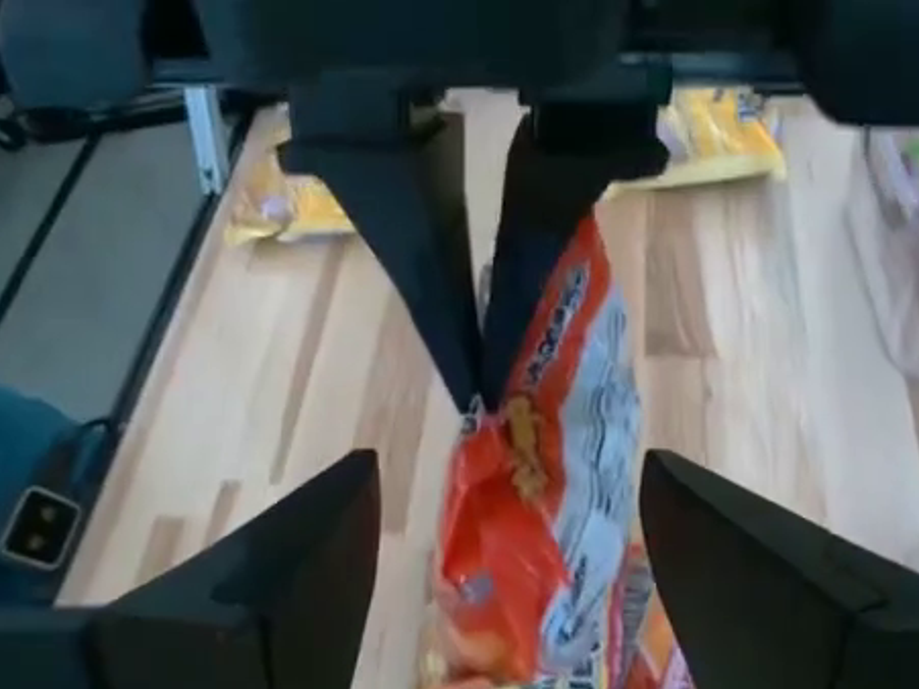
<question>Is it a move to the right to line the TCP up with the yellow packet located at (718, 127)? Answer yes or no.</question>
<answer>Yes.</answer>
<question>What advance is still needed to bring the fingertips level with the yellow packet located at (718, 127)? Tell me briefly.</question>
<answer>About 335 millimeters, forward only.</answer>
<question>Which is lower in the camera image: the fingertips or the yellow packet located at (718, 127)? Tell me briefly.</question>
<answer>In the camera image, the fingertips appear lower than the yellow packet located at (718, 127).</answer>
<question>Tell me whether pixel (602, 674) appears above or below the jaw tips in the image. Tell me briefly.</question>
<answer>In the image, pixel (602, 674) is below the jaw tips.</answer>
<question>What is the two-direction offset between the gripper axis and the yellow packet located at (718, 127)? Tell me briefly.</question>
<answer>Move 154 millimeters right and 52 millimeters up.</answer>
